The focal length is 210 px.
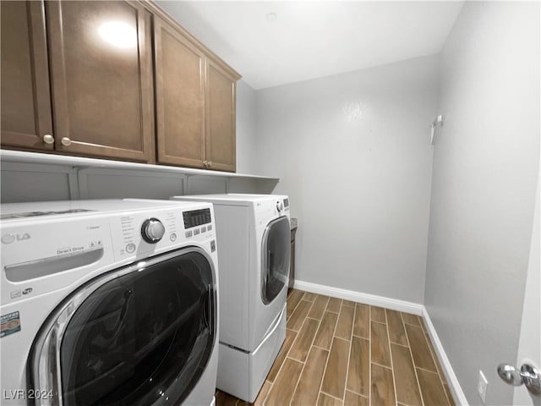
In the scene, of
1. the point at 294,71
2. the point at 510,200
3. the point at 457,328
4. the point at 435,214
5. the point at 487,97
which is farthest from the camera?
the point at 294,71

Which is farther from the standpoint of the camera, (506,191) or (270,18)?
(270,18)

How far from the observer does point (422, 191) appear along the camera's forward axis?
2.08 m

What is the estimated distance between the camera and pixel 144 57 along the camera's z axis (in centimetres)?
111

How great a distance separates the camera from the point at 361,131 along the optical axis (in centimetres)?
228

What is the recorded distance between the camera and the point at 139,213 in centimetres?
65

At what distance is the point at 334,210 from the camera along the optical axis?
8.10 feet

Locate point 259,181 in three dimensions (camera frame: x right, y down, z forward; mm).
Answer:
(-160, -303, 2906)

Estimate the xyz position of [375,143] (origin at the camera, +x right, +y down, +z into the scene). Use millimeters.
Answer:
(1133, -642, 2225)

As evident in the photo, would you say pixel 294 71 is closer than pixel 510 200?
No

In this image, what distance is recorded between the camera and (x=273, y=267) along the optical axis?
1.42 metres

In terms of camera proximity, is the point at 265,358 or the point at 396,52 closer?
the point at 265,358

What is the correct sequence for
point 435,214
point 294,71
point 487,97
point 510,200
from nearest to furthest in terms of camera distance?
point 510,200
point 487,97
point 435,214
point 294,71

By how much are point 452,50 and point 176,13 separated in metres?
2.13

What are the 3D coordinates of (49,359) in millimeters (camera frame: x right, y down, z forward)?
(-481, 341, 449)

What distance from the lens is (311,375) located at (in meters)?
1.46

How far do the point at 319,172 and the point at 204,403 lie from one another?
221 centimetres

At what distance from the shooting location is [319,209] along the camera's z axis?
2541 mm

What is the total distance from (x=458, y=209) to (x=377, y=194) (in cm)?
88

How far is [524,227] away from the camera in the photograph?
812 millimetres

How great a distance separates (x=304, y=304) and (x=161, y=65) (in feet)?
8.17

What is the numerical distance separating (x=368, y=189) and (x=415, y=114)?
0.85m

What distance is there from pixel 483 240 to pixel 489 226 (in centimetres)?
10
